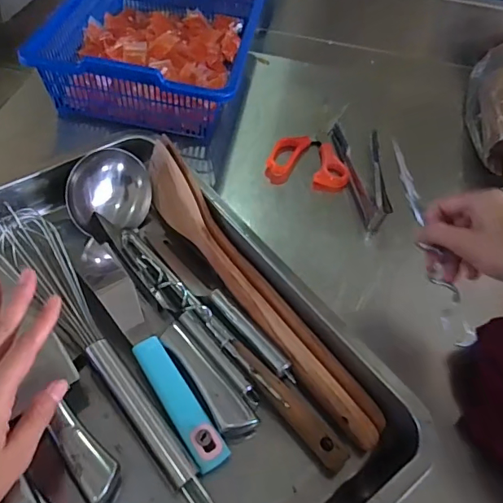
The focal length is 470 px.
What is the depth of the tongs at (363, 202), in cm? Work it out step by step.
Edges: (336, 121), (377, 230)
True size ≈ 14.6 cm
Size in the image = sqrt((377 - 336)^2 + (230 - 121)^2) = 116 px
Depth = focal length * true size / size in the image = 470 * 14.6 / 116 = 59.2 cm
